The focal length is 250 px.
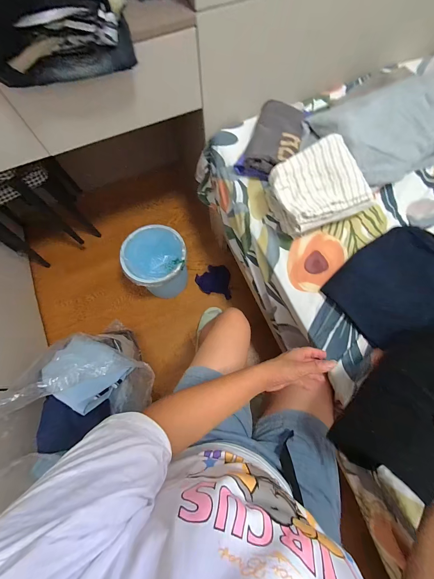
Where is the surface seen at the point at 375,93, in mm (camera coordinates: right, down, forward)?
(411, -508, 642)

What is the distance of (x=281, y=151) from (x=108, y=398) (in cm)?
84.7

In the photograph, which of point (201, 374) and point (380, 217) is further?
point (380, 217)

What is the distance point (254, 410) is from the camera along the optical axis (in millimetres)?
748

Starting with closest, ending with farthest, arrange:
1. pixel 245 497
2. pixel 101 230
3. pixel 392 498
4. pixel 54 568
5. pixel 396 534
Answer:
pixel 54 568 < pixel 245 497 < pixel 392 498 < pixel 396 534 < pixel 101 230

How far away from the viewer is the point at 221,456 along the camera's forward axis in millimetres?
394

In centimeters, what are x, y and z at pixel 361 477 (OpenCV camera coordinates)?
(33.3, 43.3, 57.0)

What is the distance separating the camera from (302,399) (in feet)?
1.797

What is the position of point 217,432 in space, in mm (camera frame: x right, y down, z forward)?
(1, 278, 480)

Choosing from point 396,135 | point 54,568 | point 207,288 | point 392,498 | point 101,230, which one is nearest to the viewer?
point 54,568

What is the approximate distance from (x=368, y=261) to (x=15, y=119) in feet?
2.911

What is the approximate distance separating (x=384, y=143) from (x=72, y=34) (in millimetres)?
716

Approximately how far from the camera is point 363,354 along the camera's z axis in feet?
1.763

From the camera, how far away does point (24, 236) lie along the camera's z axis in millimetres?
1104

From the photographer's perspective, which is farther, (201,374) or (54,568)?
(201,374)

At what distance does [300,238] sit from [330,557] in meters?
0.557

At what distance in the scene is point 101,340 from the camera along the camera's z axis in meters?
0.815

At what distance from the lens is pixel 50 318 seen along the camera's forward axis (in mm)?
1067

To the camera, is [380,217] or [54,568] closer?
[54,568]

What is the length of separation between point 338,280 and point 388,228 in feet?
0.547

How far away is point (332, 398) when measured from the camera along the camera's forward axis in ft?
1.840

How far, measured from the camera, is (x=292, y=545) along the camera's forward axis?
0.233 meters

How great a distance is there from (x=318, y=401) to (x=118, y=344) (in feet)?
2.083
